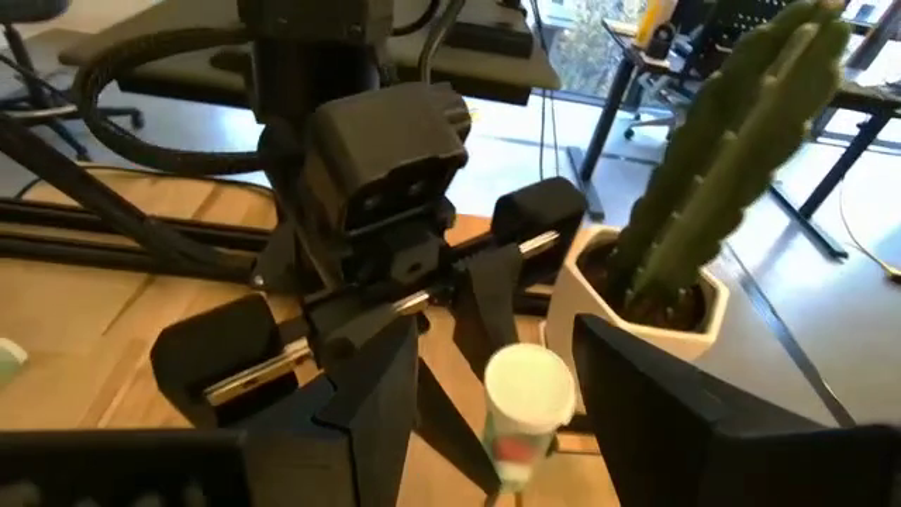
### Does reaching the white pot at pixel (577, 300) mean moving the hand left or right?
right

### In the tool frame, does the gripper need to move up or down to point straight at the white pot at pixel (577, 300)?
down

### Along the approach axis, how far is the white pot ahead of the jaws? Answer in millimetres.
247

